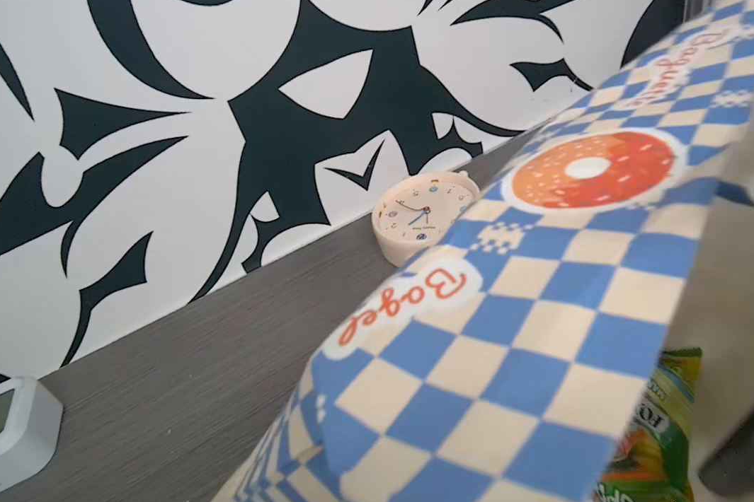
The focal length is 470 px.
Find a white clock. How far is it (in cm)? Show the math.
Position in the image: (420, 208)
Edge pixels: (377, 238), (469, 179)
Size in the image = √((469 − 377)² + (238 − 179)²) = 109 px
Real size ≈ 12.9 cm
Distance from the camera = focal length × real size / size in the image = 470 × 12.9 / 109 = 55.6 cm
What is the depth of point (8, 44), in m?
0.414
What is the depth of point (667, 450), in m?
0.268
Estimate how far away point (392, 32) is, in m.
0.569
